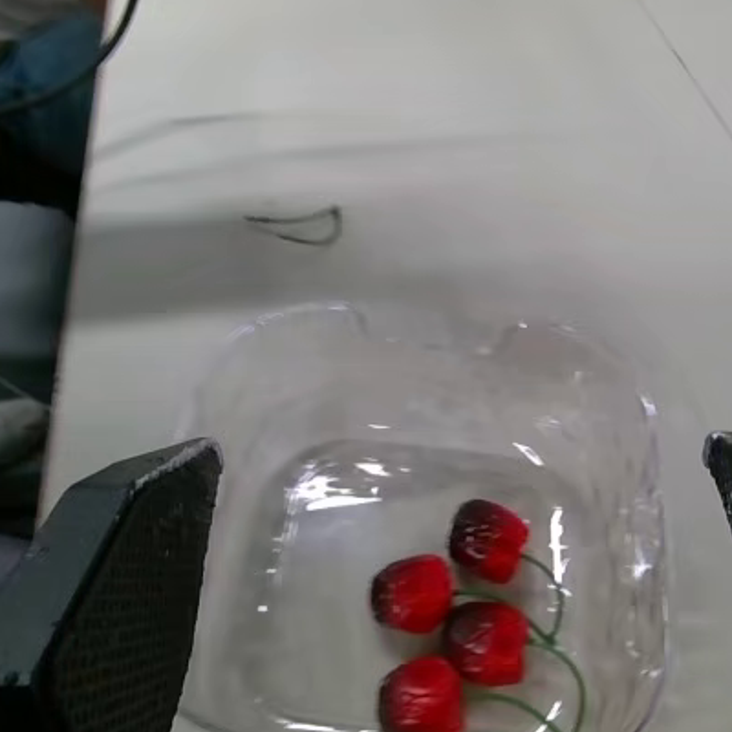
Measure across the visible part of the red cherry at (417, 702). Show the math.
Physical size ≈ 2.8 cm
Edges: (378, 705), (462, 700)
Apparent size = √((462 − 378)² + (705 − 700)²) = 84 px
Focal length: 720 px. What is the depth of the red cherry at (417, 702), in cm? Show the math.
Distance from the camera = focal length × physical size / apparent size = 720 × 2.8 / 84 = 24.0 cm
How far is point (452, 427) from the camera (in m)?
0.31
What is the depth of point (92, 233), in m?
0.39
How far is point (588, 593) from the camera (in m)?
0.27
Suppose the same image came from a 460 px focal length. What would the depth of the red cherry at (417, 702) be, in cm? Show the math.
Distance from the camera = focal length × physical size / apparent size = 460 × 2.8 / 84 = 15.3 cm
